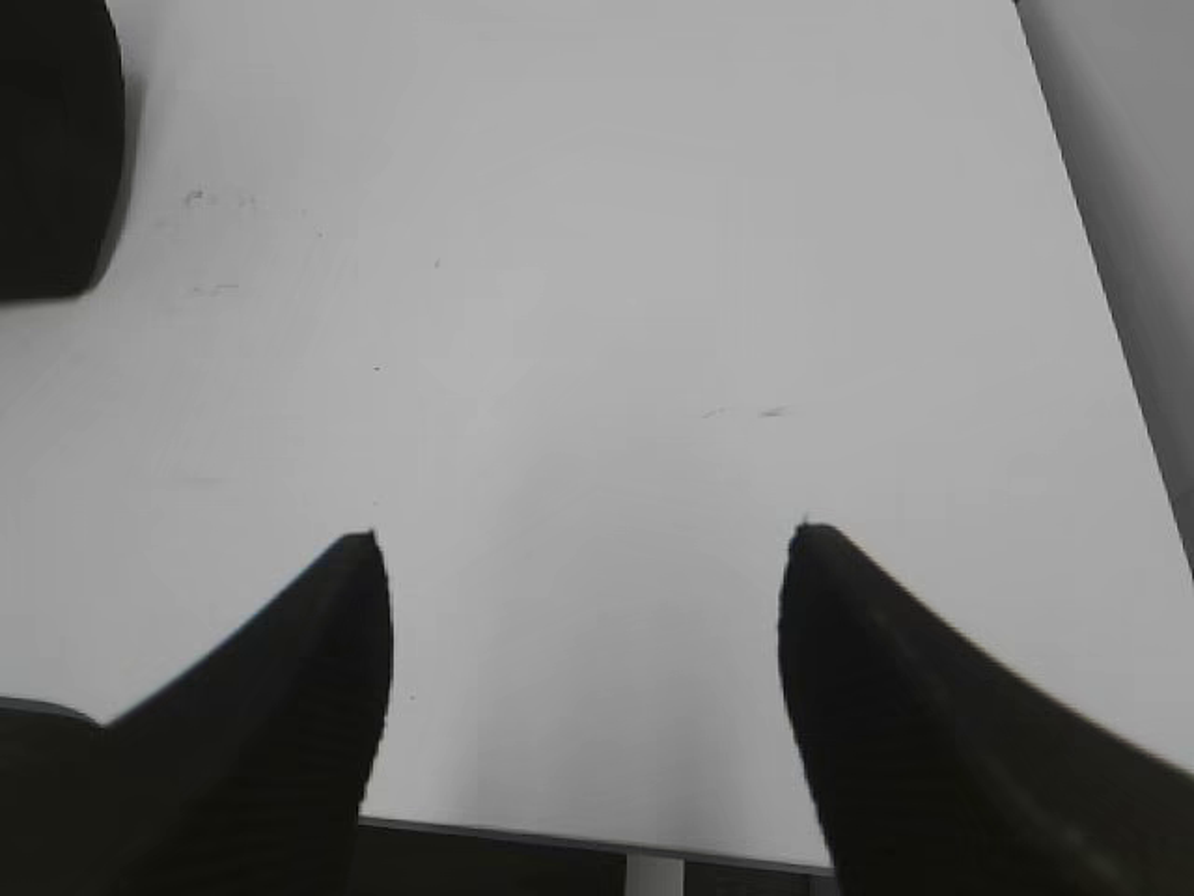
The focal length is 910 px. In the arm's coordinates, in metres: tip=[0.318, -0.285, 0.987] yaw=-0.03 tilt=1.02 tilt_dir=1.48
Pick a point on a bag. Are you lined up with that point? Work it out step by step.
Bag: pixel (56, 150)
Going straight down, the gripper lands at: (521, 851)
Error right in the image ~ -0.177 m
Error up in the image ~ 0.219 m
Image right, in the arm's axes = (cos(yaw), sin(yaw)) = (cos(-0.03), sin(-0.03)) = (1.000, -0.030)
Image up, in the arm's axes = (-sin(yaw), cos(yaw)) = (0.030, 1.000)
Move = error right * image right + error up * image up = -0.177 * (1.000, -0.030) + 0.219 * (0.030, 1.000) = (-0.170, 0.224) m
Goal = tip + move = (0.318, -0.285) + (-0.170, 0.224) = (0.148, -0.061) m
Length of the move = sqrt((-0.170)**2 + 0.224**2) = 0.281 m
Lined up (within 0.02 m)? 0.281 >= 0.02, so no
